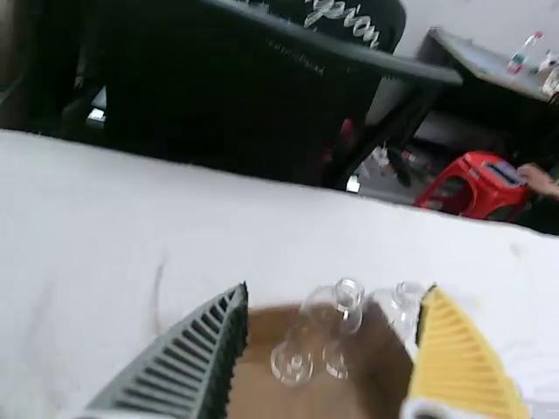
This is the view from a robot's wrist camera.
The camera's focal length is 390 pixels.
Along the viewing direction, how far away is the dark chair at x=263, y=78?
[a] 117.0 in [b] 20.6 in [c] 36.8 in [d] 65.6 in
[b]

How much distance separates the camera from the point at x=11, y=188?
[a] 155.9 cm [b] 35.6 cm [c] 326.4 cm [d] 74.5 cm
[b]

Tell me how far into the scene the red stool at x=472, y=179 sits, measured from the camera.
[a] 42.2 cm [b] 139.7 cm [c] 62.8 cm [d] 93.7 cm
[b]

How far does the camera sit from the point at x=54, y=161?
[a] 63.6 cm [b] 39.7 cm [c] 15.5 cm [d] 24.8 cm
[b]

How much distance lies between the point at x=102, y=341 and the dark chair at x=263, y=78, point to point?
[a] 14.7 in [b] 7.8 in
[a]

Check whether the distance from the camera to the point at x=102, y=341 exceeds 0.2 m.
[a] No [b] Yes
[b]

